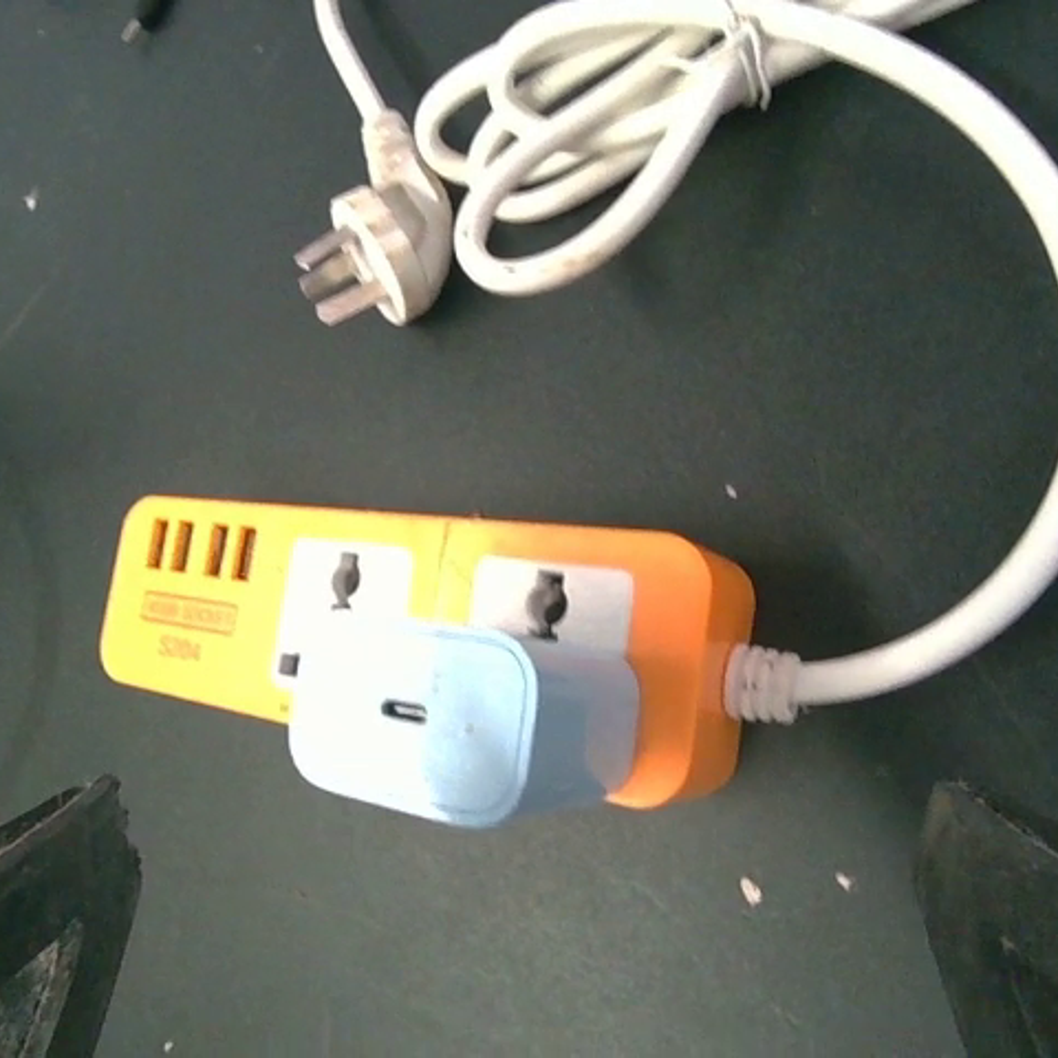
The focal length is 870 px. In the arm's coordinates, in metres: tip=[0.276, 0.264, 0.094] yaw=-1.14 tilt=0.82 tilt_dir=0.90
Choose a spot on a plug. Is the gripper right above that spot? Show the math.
Plug: pixel (384, 254)
Spot straight below the gripper: (673, 807)
Error right in the picture ≈ -0.065 m
Error up in the picture ≈ 0.126 m
Picture right, in the arm's axes = (cos(yaw), sin(yaw)) = (cos(-1.14), sin(-1.14)) = (0.418, -0.909)
Picture up, in the arm's axes = (-sin(yaw), cos(yaw)) = (0.909, 0.418)
Move = error right · picture right + error up · picture up = -0.065 · (0.418, -0.909) + 0.126 · (0.909, 0.418) = (0.087, 0.112) m
Goal = tip + move = (0.276, 0.264) + (0.087, 0.112) = (0.363, 0.376) m
Distance to move = √(0.087² + 0.112²) = 0.142 m
Lined up (within 0.02 m)? 0.142 ≥ 0.02, so no
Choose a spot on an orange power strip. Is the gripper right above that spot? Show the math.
Orange power strip: pixel (223, 583)
Spot straight below the gripper: (673, 807)
Error right in the picture ≈ -0.107 m
Error up in the picture ≈ 0.048 m
Picture right, in the arm's axes = (cos(yaw), sin(yaw)) = (cos(-1.14), sin(-1.14)) = (0.418, -0.909)
Picture up, in the arm's axes = (-sin(yaw), cos(yaw)) = (0.909, 0.418)
Move = error right · picture right + error up · picture up = -0.107 · (0.418, -0.909) + 0.048 · (0.909, 0.418) = (-0.001, 0.117) m
Goal = tip + move = (0.276, 0.264) + (-0.001, 0.117) = (0.275, 0.381) m
Distance to move = √((-0.001)² + 0.117²) = 0.117 m
Lined up (within 0.02 m)? 0.117 ≥ 0.02, so no
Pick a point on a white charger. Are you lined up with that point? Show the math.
White charger: pixel (457, 726)
Spot straight below the gripper: (673, 807)
Error right in the picture ≈ -0.017 m
Error up in the picture ≈ 0.012 m
Picture right, in the arm's axes = (cos(yaw), sin(yaw)) = (cos(-1.14), sin(-1.14)) = (0.418, -0.909)
Picture up, in the arm's axes = (-sin(yaw), cos(yaw)) = (0.909, 0.418)
Move = error right · picture right + error up · picture up = -0.017 · (0.418, -0.909) + 0.012 · (0.909, 0.418) = (0.004, 0.020) m
Goal = tip + move = (0.276, 0.264) + (0.004, 0.020) = (0.280, 0.284) m
Distance to move = √(0.004² + 0.020²) = 0.02040 m
Lined up (within 0.02 m)? 0.02040 ≥ 0.02, so no
